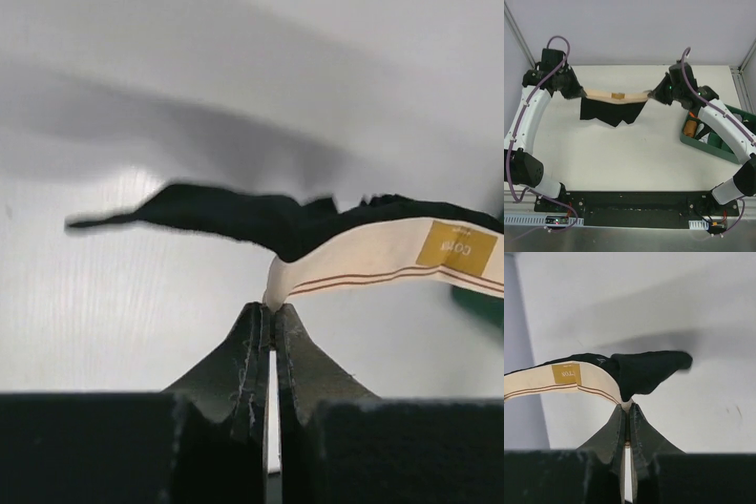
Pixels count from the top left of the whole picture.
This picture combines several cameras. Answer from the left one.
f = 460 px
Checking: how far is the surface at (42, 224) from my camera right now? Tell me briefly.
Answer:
From where the picture was taken, the surface at (42, 224) is about 13.6 in away.
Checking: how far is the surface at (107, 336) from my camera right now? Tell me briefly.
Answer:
From where the picture was taken, the surface at (107, 336) is about 15.2 in away.
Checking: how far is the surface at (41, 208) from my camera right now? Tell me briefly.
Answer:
From where the picture was taken, the surface at (41, 208) is about 13.4 in away.
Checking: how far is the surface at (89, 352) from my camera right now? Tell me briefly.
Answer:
From where the picture was taken, the surface at (89, 352) is about 15.1 in away.
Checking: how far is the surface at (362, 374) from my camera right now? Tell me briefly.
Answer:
From where the picture was taken, the surface at (362, 374) is about 21.0 in away.
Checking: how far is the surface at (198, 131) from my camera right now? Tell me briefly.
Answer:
From where the picture was taken, the surface at (198, 131) is about 14.6 in away.
